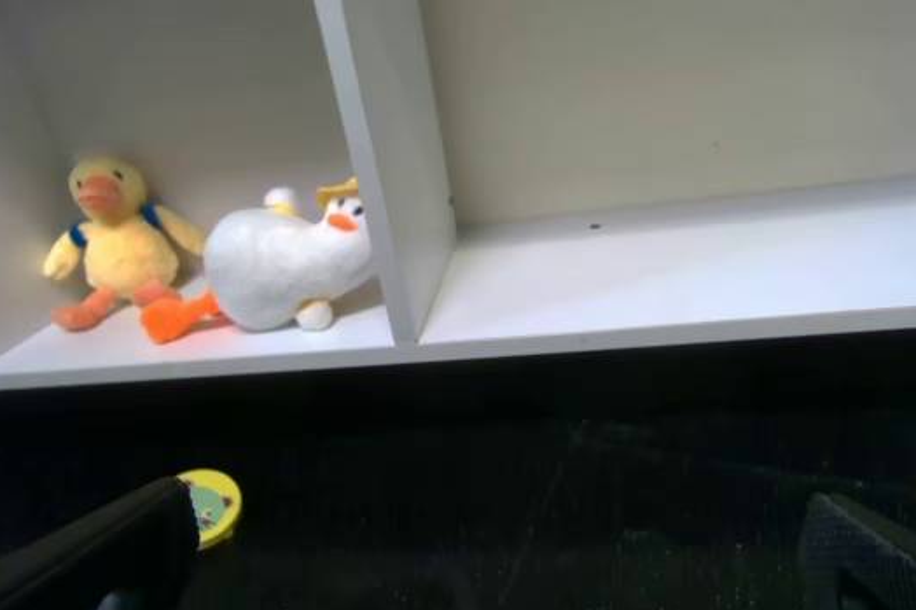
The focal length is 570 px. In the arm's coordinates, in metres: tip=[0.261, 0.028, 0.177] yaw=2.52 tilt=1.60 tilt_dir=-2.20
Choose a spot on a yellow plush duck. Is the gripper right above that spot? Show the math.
Yellow plush duck: pixel (123, 242)
Where the gripper would land: below the image
Error right in the image ≈ -0.271 m
Error up in the image ≈ 0.327 m
Image right, in the arm's axes = (cos(yaw), sin(yaw)) = (cos(2.52), sin(2.52)) = (-0.813, 0.582)
Image up, in the arm's axes = (-sin(yaw), cos(yaw)) = (-0.582, -0.813)
Move = error right * image right + error up * image up = -0.271 * (-0.813, 0.582) + 0.327 * (-0.582, -0.813) = (0.030, -0.424) m
Target = tip + move = (0.261, 0.028) + (0.030, -0.424) = (0.291, -0.396) m
Distance to move = sqrt(0.030^2 + (-0.424)^2) = 0.425 m
Lined up (within 0.02 m)? 0.425 >= 0.02, so no
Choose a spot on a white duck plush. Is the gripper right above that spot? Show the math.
White duck plush: pixel (285, 263)
Where the gripper would land: below the image
Error right in the image ≈ -0.120 m
Error up in the image ≈ 0.245 m
Image right, in the arm's axes = (cos(yaw), sin(yaw)) = (cos(2.52), sin(2.52)) = (-0.813, 0.582)
Image up, in the arm's axes = (-sin(yaw), cos(yaw)) = (-0.582, -0.813)
Move = error right * image right + error up * image up = -0.120 * (-0.813, 0.582) + 0.245 * (-0.582, -0.813) = (-0.045, -0.269) m
Target = tip + move = (0.261, 0.028) + (-0.045, -0.269) = (0.216, -0.241) m
Distance to move = sqrt((-0.045)^2 + (-0.269)^2) = 0.273 m
Lined up (within 0.02 m)? 0.273 >= 0.02, so no
